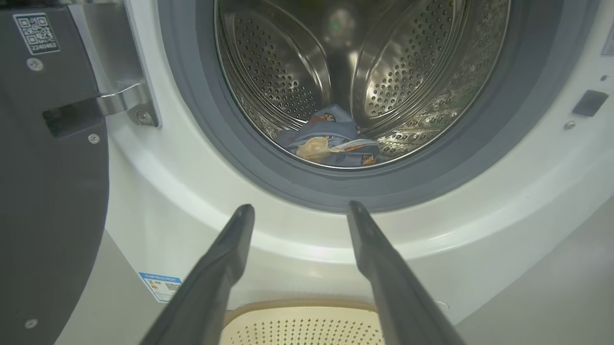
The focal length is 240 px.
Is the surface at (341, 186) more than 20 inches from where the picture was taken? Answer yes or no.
no
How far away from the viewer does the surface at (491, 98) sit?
8.6 inches
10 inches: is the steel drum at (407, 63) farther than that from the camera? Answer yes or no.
yes
